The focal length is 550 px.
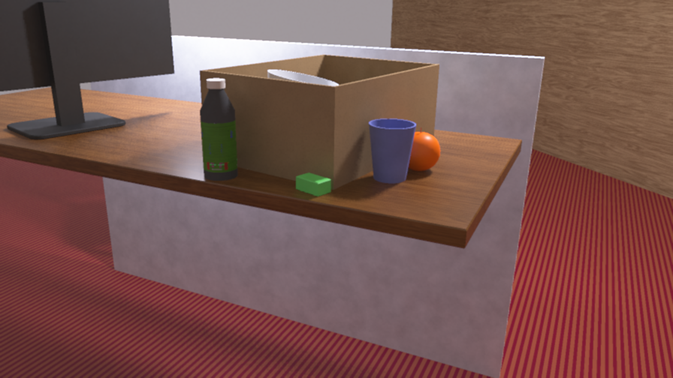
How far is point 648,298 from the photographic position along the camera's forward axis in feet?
6.87

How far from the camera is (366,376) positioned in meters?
1.64

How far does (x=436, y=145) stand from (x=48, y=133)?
2.741 ft

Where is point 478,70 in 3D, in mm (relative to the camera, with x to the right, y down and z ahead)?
(362, -301, 1400)

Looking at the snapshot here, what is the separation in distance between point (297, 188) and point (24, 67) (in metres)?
0.73

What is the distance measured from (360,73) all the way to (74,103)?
0.66 metres

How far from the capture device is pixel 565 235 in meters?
2.65

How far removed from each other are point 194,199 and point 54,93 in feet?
2.48

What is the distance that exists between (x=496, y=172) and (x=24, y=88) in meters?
1.02

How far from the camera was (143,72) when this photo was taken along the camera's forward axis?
4.626 feet

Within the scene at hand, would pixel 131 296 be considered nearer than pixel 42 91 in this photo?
No

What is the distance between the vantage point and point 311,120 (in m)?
0.90

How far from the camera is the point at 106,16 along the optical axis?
130.5cm

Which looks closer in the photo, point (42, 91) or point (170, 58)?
point (170, 58)

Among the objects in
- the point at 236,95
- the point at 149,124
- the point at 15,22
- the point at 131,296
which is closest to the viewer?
the point at 236,95

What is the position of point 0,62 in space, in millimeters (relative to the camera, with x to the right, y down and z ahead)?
(-708, -267, 1159)

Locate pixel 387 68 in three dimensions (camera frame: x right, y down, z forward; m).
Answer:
(0.115, -0.270, 1.234)

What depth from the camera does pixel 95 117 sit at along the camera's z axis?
53.42 inches

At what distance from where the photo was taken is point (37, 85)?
1.23 metres

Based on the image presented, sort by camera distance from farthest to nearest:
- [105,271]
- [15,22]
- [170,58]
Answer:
[105,271]
[170,58]
[15,22]

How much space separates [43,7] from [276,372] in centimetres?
114.1

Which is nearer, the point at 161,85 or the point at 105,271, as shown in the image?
the point at 161,85

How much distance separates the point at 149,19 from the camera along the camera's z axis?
1.39 meters
